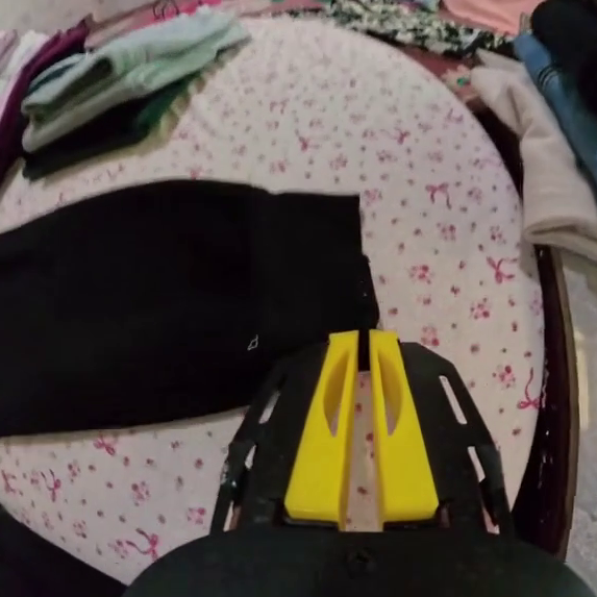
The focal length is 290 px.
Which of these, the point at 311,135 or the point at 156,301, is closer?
the point at 156,301

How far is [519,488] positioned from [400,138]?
1.093ft

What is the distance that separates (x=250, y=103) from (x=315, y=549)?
399mm

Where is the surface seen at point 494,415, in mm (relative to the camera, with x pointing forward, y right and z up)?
(155, 130, -77)

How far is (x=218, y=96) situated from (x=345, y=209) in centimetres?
27.3

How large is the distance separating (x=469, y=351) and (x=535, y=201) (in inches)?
4.94

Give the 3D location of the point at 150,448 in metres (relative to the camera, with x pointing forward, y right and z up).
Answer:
(0.177, -0.109, -0.100)

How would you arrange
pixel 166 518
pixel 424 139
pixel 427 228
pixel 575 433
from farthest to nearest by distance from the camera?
pixel 424 139 → pixel 427 228 → pixel 166 518 → pixel 575 433

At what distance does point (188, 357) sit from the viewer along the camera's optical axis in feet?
0.575

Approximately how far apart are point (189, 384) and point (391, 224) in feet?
0.618

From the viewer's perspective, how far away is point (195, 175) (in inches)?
10.75

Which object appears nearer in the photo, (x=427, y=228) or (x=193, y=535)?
(x=193, y=535)

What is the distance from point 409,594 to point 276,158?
302 mm

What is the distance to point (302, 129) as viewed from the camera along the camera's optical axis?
28.3 centimetres

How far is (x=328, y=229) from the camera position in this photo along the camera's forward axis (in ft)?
0.683

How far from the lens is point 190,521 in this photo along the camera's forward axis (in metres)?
0.155

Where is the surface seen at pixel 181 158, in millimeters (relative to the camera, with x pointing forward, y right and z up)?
(288, -127, 148)

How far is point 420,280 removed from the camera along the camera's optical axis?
0.657 feet

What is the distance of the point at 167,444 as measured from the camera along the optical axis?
17.7 cm

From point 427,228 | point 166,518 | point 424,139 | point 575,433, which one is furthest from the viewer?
point 424,139

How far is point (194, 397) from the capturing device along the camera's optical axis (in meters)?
0.178

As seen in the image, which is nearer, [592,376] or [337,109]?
[592,376]

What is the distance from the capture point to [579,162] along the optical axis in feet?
0.461
